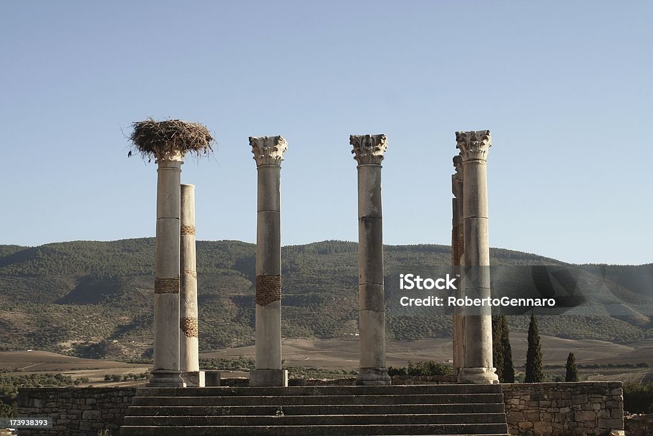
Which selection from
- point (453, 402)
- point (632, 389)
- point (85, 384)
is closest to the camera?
point (453, 402)

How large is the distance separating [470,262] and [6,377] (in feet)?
167

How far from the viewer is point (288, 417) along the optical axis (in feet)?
94.1

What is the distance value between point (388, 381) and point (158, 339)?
744cm

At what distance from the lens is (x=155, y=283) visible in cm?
3253

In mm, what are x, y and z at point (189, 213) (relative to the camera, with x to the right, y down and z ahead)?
(-5001, -162, 36469)

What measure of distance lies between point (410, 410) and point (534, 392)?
399 centimetres

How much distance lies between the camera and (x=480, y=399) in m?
29.1

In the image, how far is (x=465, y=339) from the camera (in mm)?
31672

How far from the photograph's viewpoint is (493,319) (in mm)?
49750

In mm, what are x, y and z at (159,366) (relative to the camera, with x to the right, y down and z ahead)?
(-5313, 4716, 31812)

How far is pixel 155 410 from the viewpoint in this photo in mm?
29672

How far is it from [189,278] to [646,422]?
1659cm

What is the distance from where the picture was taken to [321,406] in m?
29.1

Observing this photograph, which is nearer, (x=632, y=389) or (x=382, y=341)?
(x=382, y=341)

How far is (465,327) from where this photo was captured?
3183cm

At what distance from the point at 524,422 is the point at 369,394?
4.69 metres

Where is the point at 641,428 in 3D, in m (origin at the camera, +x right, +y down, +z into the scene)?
(10.51, 7.01, 33.47)

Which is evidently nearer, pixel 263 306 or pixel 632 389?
pixel 263 306

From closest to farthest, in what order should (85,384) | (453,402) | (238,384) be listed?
(453,402)
(238,384)
(85,384)

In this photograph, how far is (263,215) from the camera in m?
32.4

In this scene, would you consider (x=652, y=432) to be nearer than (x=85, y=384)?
Yes

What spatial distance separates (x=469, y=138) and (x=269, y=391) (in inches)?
400
